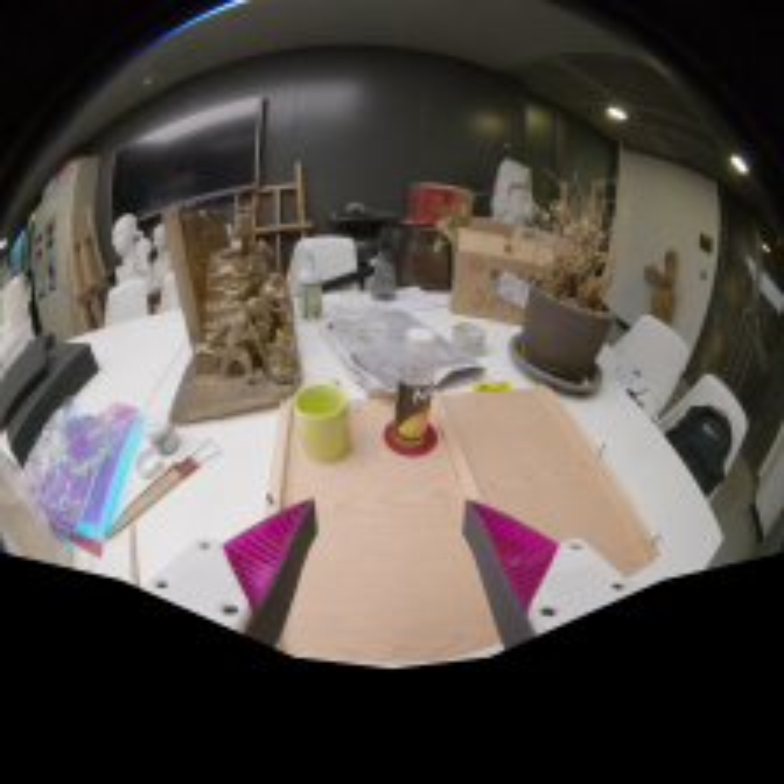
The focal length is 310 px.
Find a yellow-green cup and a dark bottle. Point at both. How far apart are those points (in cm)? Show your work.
Yellow-green cup: at (323, 425), depth ≈ 40.5 cm
Dark bottle: at (414, 418), depth ≈ 45.6 cm
Gap in the image plane ≈ 12.6 cm
Depth gap = 45.6 - 40.5 = 5.1 cm
Distance = √(gap in the image plane² + depth gap²) = √(12.6² + 5.1²) = 13.6 cm
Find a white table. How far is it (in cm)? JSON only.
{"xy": [211, 439], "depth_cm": 46.8}
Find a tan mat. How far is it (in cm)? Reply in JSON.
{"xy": [414, 526], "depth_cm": 37.4}
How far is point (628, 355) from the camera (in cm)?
123.9
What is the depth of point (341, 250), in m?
1.603
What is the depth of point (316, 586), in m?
0.296
